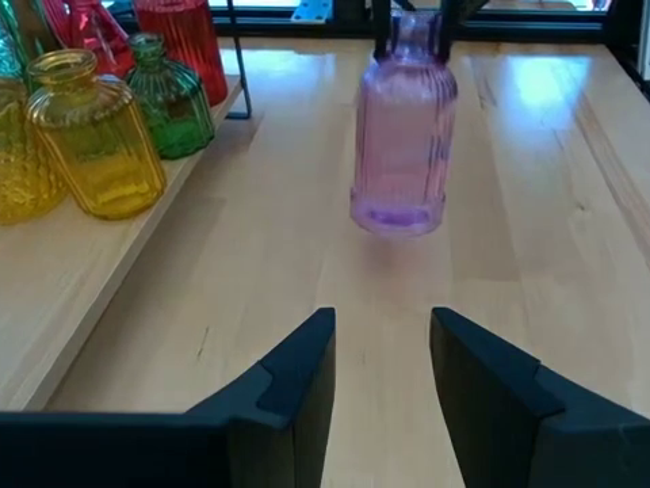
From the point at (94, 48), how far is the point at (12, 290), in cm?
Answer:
Best guess: 19.7cm.
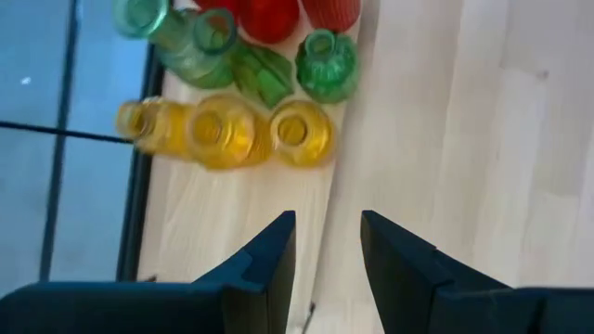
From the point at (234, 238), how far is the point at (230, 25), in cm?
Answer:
Best guess: 22.9cm.
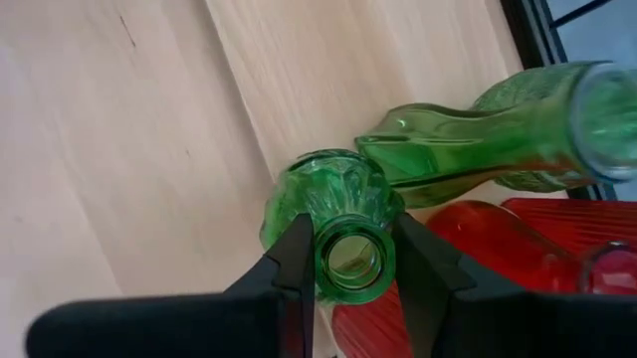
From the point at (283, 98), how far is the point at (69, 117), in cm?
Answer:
Best guess: 14.0cm.
